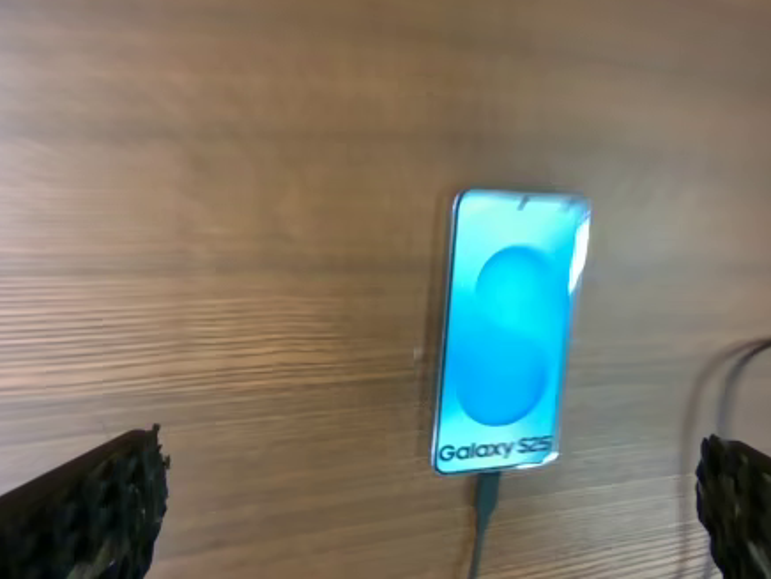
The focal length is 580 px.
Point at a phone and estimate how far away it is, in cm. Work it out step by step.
Position in the image: (519, 232)
Endpoints: (499, 468), (523, 194)
Size in the image = √((523 − 499)² + (468 − 194)²) = 275 px
Actual size ≈ 14.4 cm
Depth = focal length × actual size / size in the image = 580 × 14.4 / 275 = 30.4 cm
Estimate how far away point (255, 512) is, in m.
0.270
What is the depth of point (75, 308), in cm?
22.7
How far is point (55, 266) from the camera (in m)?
0.222
